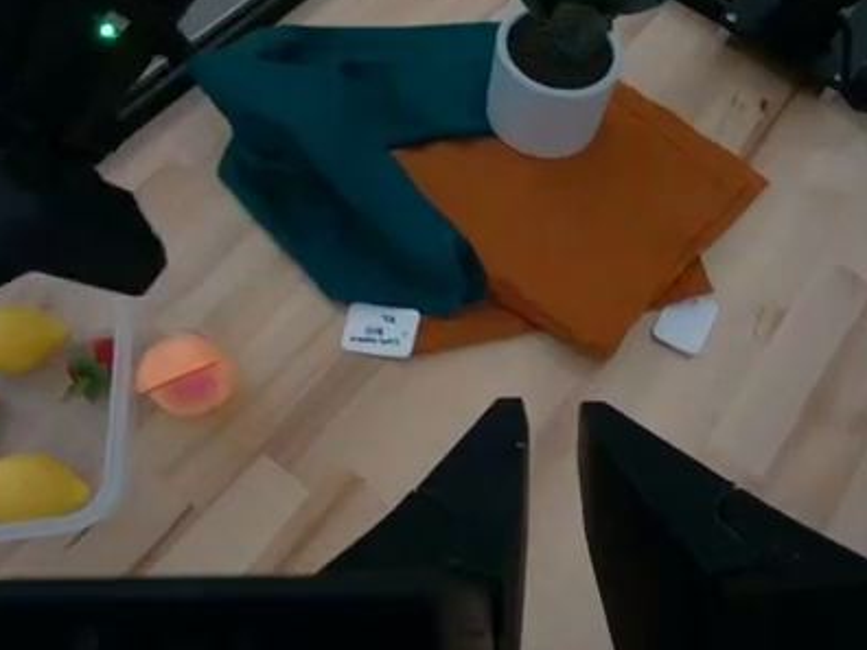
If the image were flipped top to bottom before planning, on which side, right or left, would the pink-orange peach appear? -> left
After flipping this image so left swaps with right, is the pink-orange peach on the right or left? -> right
